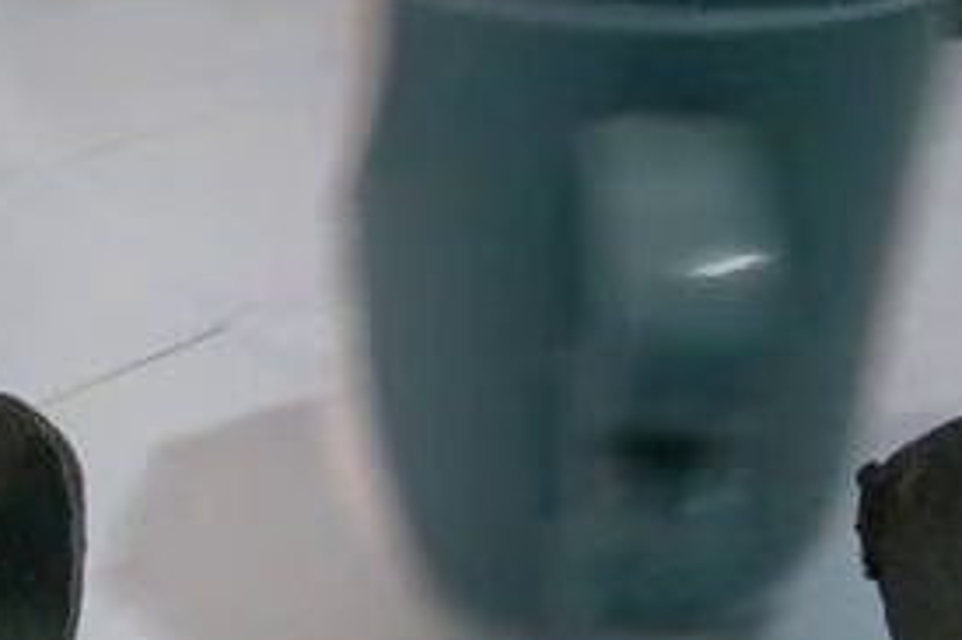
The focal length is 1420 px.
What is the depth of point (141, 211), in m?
0.359
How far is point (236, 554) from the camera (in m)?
0.223
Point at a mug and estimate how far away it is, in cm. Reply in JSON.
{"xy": [634, 274], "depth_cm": 14.7}
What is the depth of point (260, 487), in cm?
24.0
